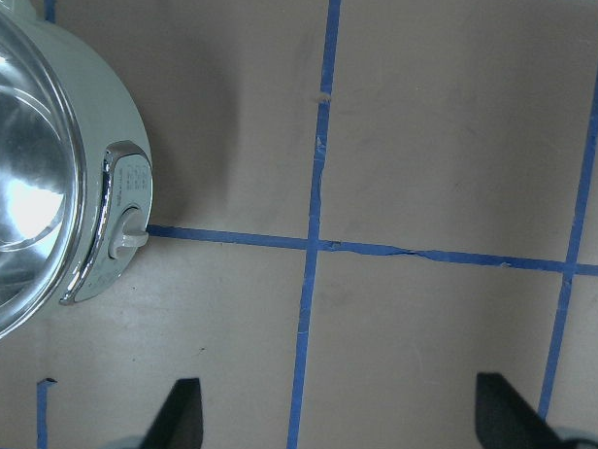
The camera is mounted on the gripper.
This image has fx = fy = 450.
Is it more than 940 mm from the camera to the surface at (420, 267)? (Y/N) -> N
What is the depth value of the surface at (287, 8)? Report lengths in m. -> 0.381 m
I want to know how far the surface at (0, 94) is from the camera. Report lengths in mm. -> 351 mm
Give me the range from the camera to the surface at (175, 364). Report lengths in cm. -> 42.9 cm
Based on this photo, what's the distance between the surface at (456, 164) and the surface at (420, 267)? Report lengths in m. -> 0.098 m
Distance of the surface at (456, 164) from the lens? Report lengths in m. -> 0.398 m
